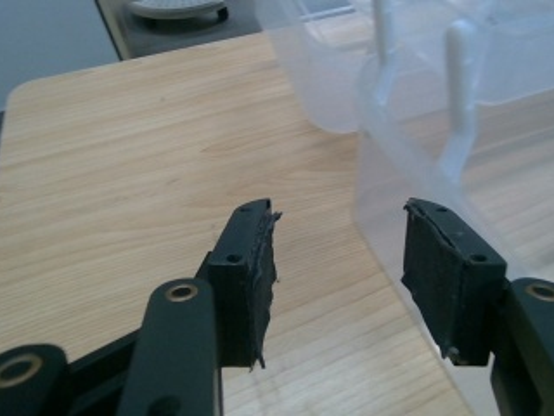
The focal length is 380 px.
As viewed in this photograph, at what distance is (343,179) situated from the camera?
28.7 centimetres

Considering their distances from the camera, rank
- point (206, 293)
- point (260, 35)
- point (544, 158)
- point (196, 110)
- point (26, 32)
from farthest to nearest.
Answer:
point (26, 32), point (260, 35), point (196, 110), point (544, 158), point (206, 293)

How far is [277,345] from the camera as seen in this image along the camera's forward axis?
20.9 cm

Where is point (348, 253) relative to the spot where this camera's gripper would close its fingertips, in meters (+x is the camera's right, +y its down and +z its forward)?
(0.030, 0.023, 0.131)

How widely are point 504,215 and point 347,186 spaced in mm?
113

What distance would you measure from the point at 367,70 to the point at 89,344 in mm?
215

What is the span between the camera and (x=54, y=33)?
120.4 cm

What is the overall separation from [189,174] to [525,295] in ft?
0.877

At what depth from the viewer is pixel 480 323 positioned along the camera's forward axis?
0.071 m

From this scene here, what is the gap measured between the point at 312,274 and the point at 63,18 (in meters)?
1.317

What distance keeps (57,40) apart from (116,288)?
127.9cm

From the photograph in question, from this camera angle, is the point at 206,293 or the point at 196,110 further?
the point at 196,110

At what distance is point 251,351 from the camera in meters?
0.080

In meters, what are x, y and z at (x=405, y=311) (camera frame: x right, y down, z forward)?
(0.076, 0.060, 0.215)

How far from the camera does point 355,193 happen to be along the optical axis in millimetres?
245

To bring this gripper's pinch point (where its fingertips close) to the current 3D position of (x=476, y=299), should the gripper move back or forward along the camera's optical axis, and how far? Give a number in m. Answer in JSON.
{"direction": "back", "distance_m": 0.043}

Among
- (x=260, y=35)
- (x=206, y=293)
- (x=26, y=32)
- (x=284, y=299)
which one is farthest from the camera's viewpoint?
(x=26, y=32)

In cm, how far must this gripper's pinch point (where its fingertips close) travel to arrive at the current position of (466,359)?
5.0

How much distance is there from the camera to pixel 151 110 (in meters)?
0.361

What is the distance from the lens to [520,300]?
62mm

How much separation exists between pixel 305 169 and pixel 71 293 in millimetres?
181

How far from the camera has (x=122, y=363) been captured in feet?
0.225

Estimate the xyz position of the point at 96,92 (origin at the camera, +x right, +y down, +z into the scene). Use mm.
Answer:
(-179, -115, 384)

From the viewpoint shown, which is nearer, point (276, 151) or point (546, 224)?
point (546, 224)

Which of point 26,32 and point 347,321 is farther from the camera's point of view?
point 26,32

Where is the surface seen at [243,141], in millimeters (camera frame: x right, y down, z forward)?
(-28, -57, 324)

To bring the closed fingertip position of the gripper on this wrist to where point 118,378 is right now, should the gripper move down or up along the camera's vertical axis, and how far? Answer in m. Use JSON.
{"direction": "down", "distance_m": 0.023}
